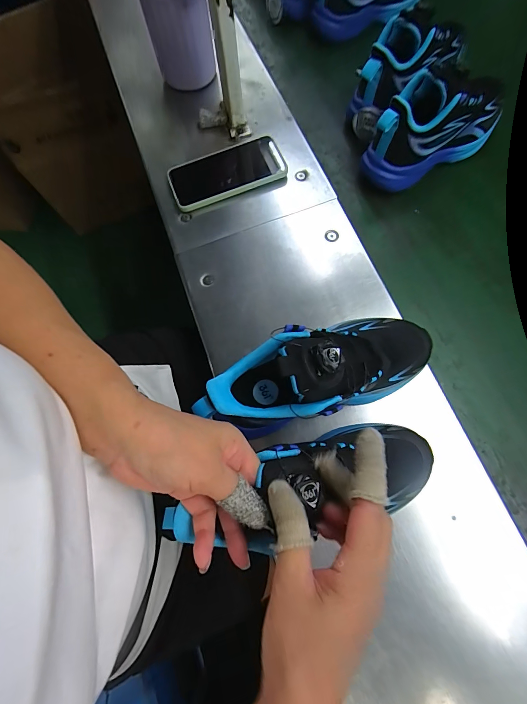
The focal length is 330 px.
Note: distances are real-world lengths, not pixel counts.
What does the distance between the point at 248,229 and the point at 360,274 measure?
0.161m

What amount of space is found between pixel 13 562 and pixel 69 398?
0.299ft

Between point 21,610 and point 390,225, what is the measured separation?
0.518 m

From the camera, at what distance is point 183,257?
438mm

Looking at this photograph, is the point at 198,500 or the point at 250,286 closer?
the point at 198,500

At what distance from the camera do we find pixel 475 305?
42.1 centimetres

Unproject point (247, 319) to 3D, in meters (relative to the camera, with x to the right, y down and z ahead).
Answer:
(-0.020, -0.039, 0.401)

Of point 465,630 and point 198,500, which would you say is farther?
point 465,630

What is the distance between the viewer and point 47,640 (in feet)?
0.422

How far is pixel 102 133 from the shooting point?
0.934m

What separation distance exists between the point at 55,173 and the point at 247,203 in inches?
36.20

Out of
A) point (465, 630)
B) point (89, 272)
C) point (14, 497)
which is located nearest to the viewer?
point (14, 497)

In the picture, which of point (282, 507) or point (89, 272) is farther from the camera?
point (89, 272)

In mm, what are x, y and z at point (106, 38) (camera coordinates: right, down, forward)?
(-318, -634, 658)

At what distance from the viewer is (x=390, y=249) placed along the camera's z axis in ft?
1.488

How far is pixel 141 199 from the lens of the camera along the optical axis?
1.176 meters

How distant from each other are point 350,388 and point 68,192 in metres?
1.237

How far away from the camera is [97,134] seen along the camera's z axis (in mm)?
937

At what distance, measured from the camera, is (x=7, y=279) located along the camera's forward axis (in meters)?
0.220

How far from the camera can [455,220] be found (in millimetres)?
455

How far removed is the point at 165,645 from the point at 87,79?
1.112 m

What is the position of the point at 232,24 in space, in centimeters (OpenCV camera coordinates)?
(-3.7, -38.9, 38.7)

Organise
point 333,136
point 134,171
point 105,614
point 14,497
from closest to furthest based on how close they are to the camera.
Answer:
point 14,497 → point 105,614 → point 333,136 → point 134,171
